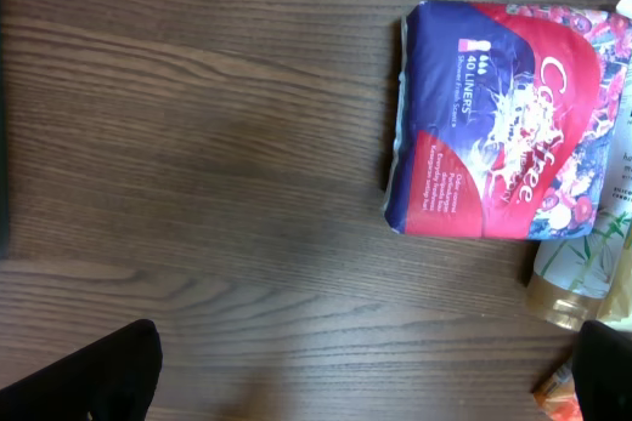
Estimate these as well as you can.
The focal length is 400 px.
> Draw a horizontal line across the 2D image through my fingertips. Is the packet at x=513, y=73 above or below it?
above
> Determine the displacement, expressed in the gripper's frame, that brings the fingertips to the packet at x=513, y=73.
right 8.2 centimeters, up 4.3 centimeters and forward 14.7 centimeters
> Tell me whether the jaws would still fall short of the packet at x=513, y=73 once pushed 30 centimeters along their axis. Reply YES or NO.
NO
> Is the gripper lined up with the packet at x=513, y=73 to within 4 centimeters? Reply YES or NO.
NO
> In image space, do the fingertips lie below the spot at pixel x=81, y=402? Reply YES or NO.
NO
